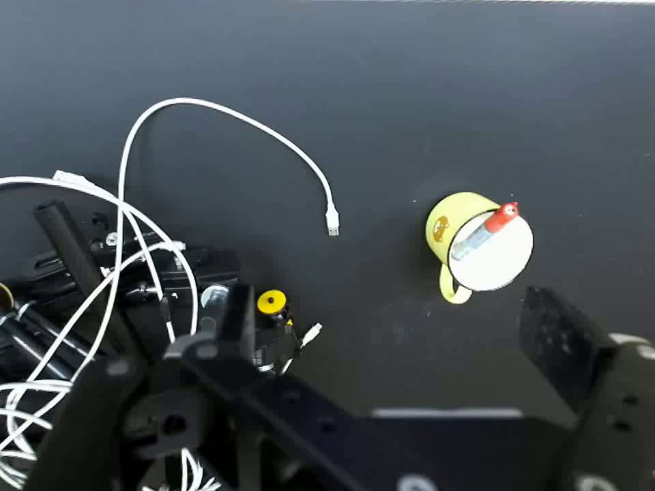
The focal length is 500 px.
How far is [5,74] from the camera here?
474 millimetres

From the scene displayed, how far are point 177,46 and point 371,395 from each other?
20.13 inches

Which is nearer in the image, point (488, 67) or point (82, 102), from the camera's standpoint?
point (82, 102)

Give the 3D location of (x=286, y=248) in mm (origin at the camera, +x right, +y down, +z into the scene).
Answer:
(-50, 4, 599)

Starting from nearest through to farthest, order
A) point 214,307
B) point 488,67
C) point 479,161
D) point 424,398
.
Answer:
point 214,307, point 488,67, point 479,161, point 424,398

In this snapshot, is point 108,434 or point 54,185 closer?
point 108,434

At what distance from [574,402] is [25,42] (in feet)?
1.774

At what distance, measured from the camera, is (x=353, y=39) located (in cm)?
52.1

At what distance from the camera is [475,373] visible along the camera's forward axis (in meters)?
0.728

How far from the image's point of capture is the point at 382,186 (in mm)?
590

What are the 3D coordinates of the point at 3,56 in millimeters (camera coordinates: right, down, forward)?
(-314, -183, 468)

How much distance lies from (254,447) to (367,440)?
2.7 centimetres

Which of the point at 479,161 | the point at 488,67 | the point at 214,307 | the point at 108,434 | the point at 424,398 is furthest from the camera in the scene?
the point at 424,398

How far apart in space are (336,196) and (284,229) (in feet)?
0.236

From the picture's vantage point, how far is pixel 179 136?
526mm

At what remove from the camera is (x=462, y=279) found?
1.817 ft

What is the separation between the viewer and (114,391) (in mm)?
97

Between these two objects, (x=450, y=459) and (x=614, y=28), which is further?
(x=614, y=28)

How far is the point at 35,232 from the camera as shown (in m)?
0.537

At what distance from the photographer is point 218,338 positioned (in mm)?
122

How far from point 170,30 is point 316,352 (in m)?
0.422

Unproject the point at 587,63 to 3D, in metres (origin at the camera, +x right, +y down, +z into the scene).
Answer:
(0.288, -0.204, 0.578)

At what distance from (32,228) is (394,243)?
16.41 inches
